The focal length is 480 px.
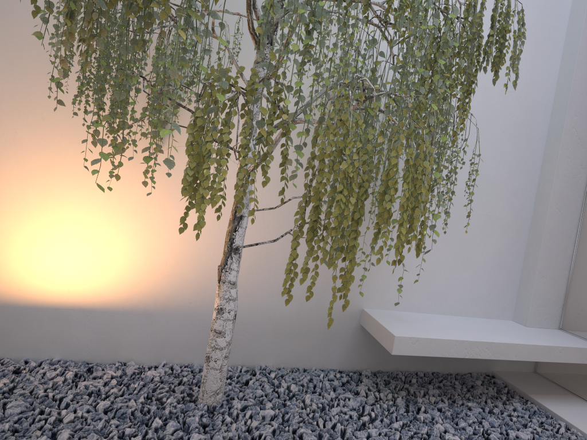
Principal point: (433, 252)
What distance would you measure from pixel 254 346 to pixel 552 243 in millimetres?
2100

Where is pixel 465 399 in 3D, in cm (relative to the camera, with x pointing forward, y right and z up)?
(296, 24, -90)

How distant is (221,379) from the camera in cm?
232

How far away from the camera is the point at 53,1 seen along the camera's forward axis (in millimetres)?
2382

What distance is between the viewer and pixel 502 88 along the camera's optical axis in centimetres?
337

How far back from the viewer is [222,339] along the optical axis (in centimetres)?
230

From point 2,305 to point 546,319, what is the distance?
10.5 ft

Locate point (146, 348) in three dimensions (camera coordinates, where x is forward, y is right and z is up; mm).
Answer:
(2708, -1578, -537)

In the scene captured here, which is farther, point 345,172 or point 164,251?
point 164,251

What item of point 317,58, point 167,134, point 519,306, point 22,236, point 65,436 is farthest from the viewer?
point 519,306

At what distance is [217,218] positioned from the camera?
1566mm

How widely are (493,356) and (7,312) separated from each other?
2562 millimetres

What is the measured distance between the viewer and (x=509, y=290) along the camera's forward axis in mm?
3576

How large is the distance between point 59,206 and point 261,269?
105 cm

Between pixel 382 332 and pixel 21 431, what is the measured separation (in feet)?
5.18

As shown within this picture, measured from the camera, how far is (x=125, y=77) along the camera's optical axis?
6.61 feet

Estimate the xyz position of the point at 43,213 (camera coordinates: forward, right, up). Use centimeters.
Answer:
(246, -197, 20)

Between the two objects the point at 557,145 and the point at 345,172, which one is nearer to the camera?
the point at 345,172

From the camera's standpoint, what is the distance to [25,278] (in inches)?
97.0

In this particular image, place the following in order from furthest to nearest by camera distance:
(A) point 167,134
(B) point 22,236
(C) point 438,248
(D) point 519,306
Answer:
(D) point 519,306 → (C) point 438,248 → (B) point 22,236 → (A) point 167,134

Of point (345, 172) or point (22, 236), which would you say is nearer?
point (345, 172)

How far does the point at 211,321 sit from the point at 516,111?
7.92 ft

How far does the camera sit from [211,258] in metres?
2.78
